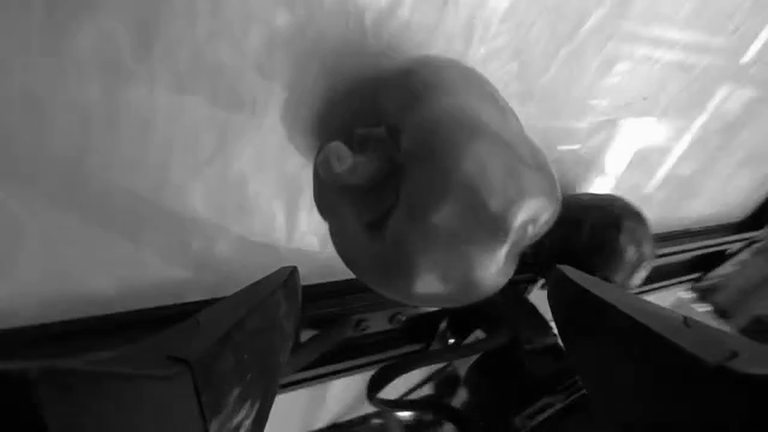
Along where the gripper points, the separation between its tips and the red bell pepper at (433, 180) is two centimetres.
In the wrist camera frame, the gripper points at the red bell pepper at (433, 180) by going up.
